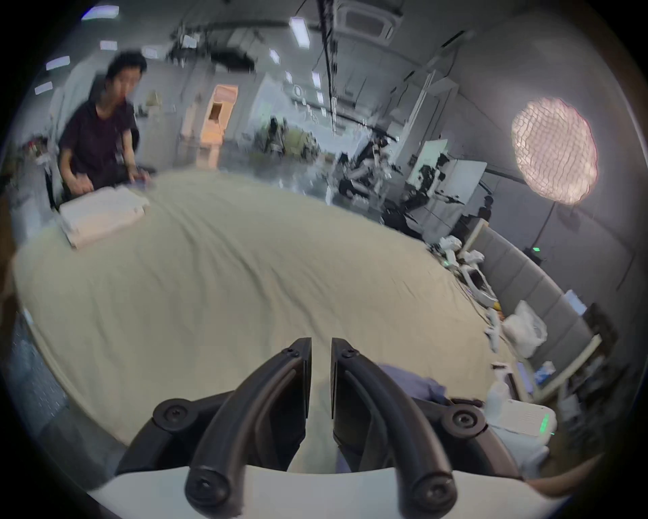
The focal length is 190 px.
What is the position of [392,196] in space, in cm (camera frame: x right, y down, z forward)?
(153.7, -144.0, 403.5)

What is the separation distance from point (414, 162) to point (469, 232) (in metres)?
3.274

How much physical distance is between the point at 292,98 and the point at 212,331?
7.547m

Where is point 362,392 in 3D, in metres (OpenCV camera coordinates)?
(0.015, 0.052, 0.063)

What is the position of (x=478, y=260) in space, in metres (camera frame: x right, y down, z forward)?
(0.998, 0.003, 0.978)

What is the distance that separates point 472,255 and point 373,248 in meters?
0.815

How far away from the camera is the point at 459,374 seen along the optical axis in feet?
1.087

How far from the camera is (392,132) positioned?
5.551 metres

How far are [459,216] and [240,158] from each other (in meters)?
4.737

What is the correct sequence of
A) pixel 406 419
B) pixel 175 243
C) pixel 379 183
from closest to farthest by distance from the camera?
pixel 406 419, pixel 175 243, pixel 379 183

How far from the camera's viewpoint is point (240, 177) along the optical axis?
0.911 m

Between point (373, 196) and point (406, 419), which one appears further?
point (373, 196)

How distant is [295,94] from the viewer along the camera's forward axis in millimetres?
4992

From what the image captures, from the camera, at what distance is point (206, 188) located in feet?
2.099

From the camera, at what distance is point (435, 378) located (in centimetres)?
30.4

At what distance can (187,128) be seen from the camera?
4.321 meters

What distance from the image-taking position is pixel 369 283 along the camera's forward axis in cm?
50.8

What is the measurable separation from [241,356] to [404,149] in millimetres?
6326

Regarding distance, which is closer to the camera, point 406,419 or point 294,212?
point 406,419

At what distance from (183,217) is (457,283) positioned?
1170mm

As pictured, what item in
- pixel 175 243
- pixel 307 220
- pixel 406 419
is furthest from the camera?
pixel 307 220

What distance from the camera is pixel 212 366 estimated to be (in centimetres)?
19.6

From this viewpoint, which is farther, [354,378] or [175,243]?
[175,243]
